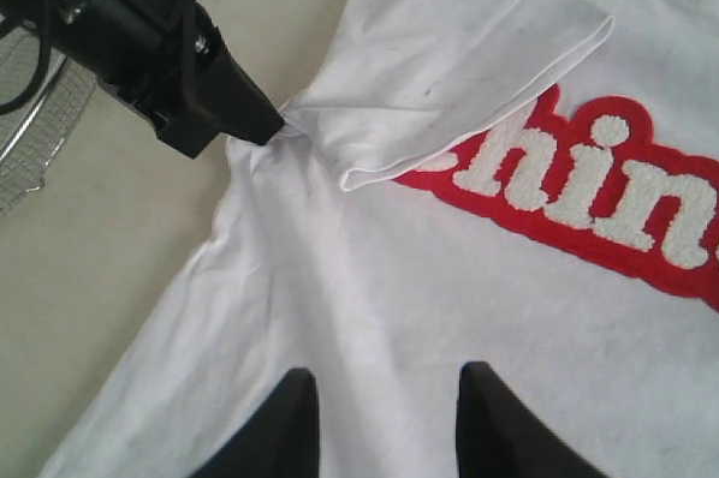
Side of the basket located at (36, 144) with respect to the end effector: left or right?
left
